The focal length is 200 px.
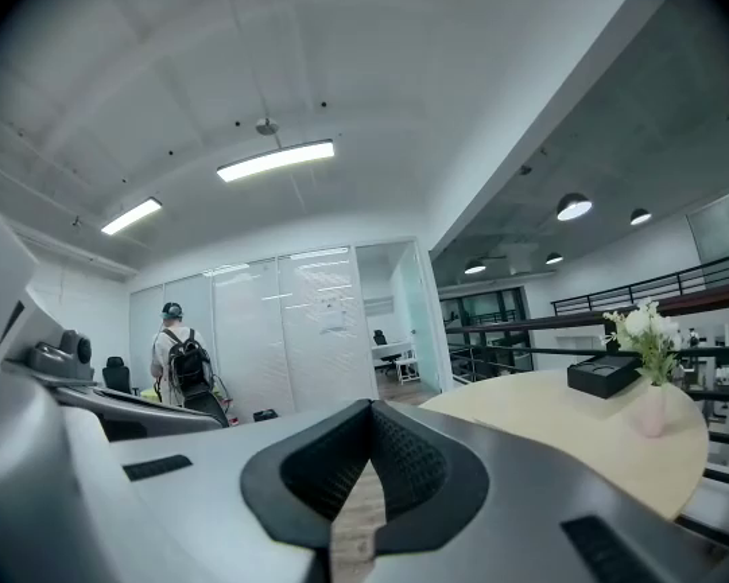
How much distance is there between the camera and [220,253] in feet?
9.169

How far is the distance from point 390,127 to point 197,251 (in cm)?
338.7

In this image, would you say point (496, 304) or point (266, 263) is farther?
point (496, 304)

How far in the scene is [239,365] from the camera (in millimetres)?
2521

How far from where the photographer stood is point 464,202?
1.826 metres

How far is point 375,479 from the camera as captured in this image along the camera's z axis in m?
1.169

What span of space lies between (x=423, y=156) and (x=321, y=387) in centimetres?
339.8

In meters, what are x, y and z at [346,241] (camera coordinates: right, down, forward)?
(-0.249, -0.706, 2.853)

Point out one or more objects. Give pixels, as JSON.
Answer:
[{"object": "table", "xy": [581, 431]}, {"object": "backpack", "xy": [186, 365]}]

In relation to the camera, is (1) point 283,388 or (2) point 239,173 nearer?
(2) point 239,173

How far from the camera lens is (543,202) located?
3487 mm

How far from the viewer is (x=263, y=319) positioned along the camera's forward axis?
2650 millimetres

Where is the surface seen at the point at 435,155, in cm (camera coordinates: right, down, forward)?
(83.7, -165.2, 214.2)

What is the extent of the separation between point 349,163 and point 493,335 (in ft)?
20.776

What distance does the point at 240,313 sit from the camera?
266.1 centimetres

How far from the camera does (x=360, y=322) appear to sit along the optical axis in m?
2.671

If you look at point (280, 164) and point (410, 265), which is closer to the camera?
point (280, 164)

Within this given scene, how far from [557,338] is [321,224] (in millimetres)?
7271
